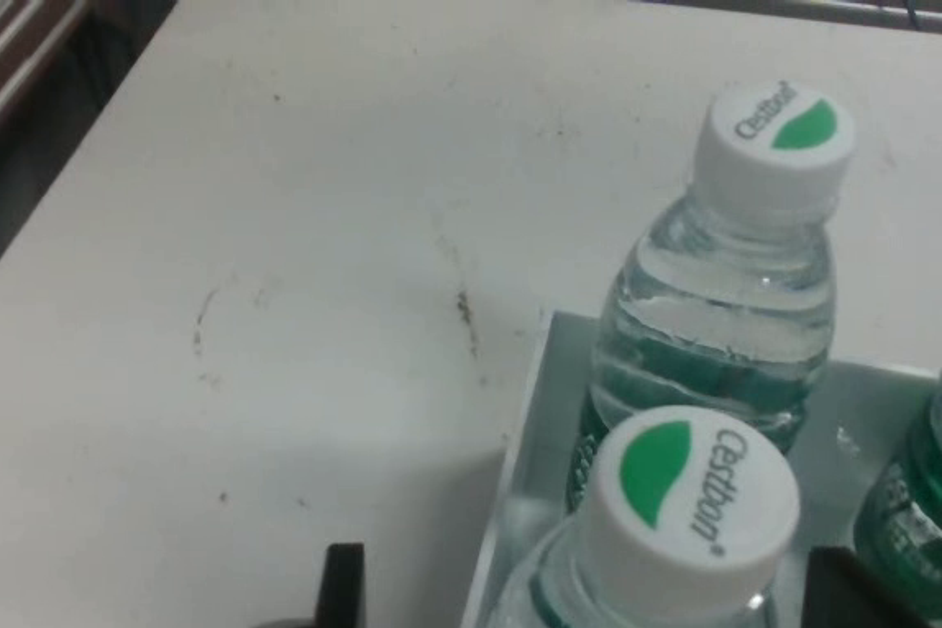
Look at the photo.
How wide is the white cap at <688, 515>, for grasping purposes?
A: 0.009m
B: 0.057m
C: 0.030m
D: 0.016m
C

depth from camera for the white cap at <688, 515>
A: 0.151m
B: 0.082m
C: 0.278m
A

